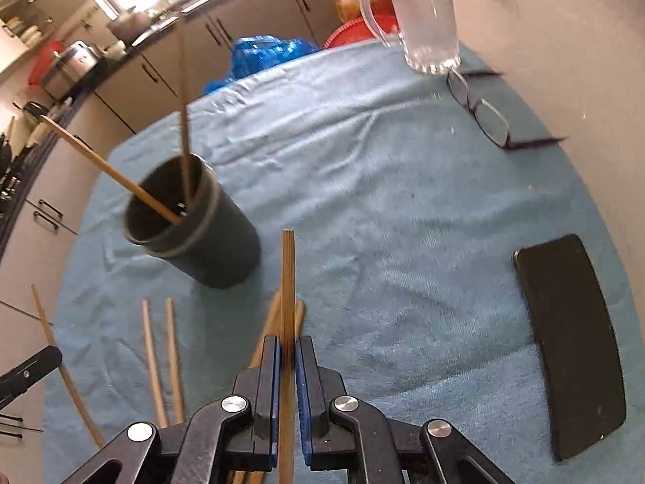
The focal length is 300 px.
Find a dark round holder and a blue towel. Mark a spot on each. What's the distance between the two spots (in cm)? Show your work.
Dark round holder: at (215, 244), depth: about 22.4 cm
Blue towel: at (343, 147), depth: about 29.2 cm
Difference in the image plane: about 15.6 cm
Depth difference = 29.2 - 22.4 = 6.8 cm
Total distance = sqrt(difference in the image plane^2 + depth difference^2) = sqrt(15.6^2 + 6.8^2) = 17.0 cm
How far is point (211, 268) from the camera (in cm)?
24.0
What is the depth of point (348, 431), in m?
0.068
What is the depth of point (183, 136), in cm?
19.9
